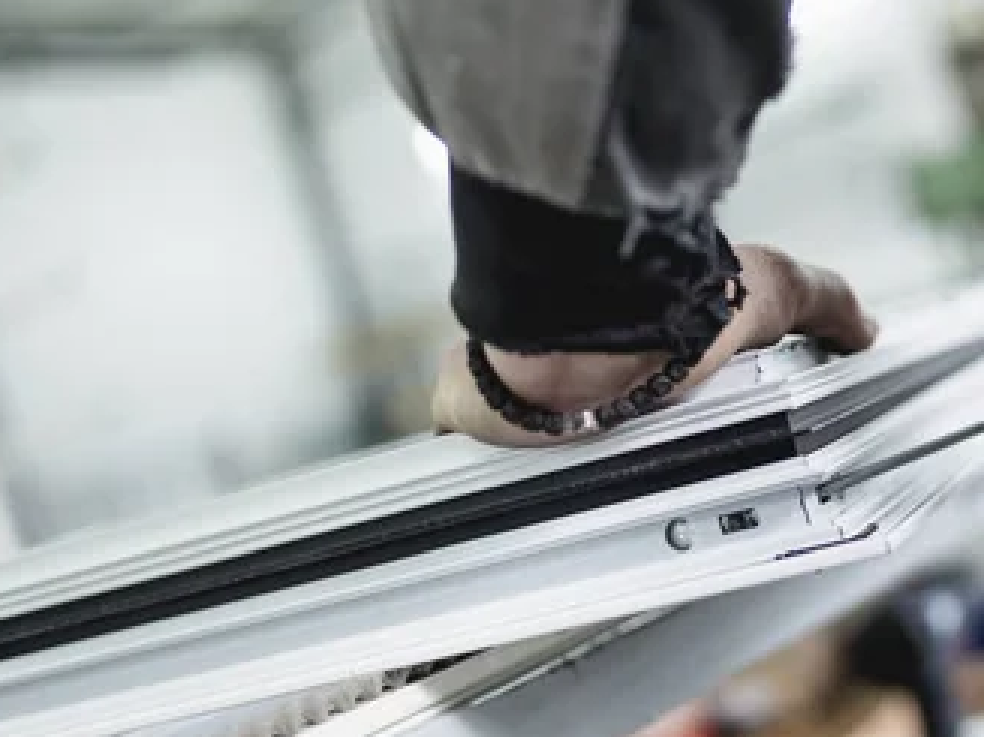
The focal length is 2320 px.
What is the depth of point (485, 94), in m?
0.551
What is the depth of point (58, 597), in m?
0.676
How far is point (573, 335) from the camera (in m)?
0.597
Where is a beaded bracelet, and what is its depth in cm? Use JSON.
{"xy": [594, 413], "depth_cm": 63.5}
